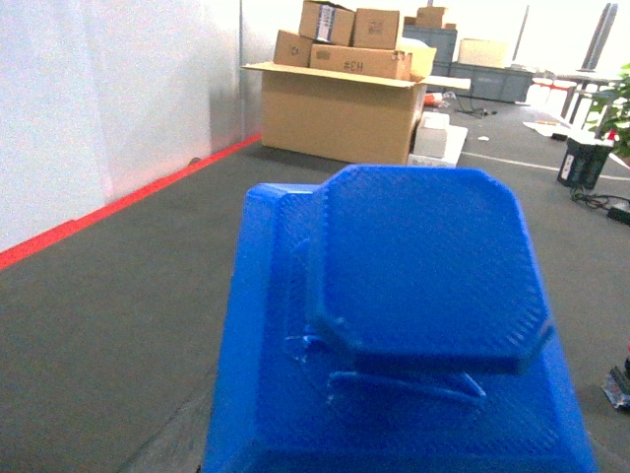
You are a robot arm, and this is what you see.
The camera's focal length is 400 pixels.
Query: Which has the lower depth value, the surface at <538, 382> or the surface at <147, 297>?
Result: surface at <538, 382>
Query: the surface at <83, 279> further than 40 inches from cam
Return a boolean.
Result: false
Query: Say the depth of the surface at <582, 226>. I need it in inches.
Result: 37.7
